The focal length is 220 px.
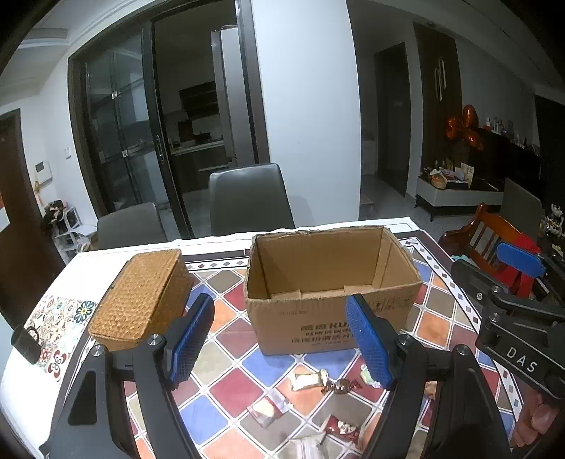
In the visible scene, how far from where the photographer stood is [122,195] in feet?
4.79

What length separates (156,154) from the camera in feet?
4.21

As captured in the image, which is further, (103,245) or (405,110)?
(405,110)

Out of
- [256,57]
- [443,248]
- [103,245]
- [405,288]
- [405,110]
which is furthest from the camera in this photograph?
[405,110]

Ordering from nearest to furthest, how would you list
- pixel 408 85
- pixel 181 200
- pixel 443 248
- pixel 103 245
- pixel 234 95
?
1. pixel 443 248
2. pixel 103 245
3. pixel 234 95
4. pixel 181 200
5. pixel 408 85

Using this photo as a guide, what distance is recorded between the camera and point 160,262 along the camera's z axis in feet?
1.41

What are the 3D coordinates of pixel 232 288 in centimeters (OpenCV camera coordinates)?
(-10.7, 11.1, 47.9)

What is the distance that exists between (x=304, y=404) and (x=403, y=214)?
7.871ft

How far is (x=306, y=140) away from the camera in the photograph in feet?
4.02

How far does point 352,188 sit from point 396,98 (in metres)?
2.07

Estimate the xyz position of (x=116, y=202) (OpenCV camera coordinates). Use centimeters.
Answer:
(-142.5, -33.0, 148.5)

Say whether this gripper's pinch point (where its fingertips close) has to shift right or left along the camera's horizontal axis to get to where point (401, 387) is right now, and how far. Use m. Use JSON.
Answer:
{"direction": "right", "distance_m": 0.040}

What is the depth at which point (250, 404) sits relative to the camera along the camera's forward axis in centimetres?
25.7

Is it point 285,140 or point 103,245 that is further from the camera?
point 285,140

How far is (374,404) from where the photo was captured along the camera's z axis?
0.23m

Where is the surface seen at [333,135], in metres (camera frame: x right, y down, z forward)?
(0.331, -0.655, 1.211)

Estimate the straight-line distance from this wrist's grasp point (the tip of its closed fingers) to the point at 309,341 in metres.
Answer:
0.21

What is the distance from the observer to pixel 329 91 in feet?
3.46

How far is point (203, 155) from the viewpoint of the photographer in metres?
3.06

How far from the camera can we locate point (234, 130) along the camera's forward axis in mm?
1367

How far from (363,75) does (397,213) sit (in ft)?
7.62

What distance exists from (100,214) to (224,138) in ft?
4.18

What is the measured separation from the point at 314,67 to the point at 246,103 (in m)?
0.49

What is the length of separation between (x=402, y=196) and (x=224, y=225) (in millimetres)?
2495

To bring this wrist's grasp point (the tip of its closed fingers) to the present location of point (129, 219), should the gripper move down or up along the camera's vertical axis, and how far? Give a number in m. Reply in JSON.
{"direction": "up", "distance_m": 0.121}

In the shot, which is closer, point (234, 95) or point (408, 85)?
point (234, 95)

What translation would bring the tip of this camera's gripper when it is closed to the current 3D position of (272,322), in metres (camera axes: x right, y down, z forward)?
(-0.010, 0.071, 0.135)
